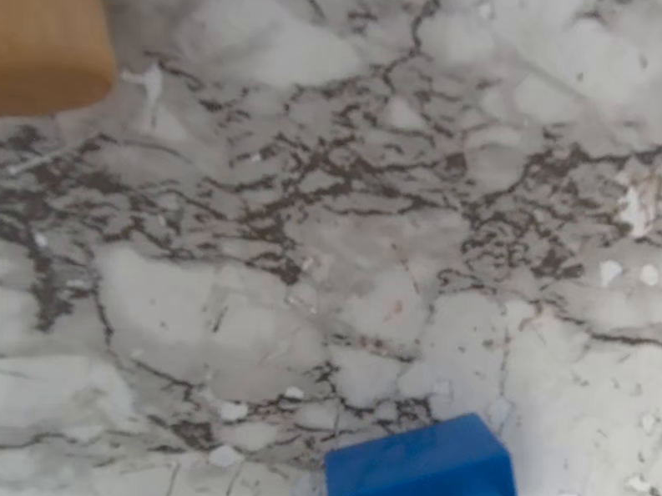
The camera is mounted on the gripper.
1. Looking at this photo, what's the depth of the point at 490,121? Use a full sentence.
The camera is separated from the point at 490,121 by 108 mm.
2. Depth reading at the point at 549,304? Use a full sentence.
Measured from the camera, the point at 549,304 is 110 mm away.
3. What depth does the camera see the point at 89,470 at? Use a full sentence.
The distance between the lens and the point at 89,470 is 107 mm.
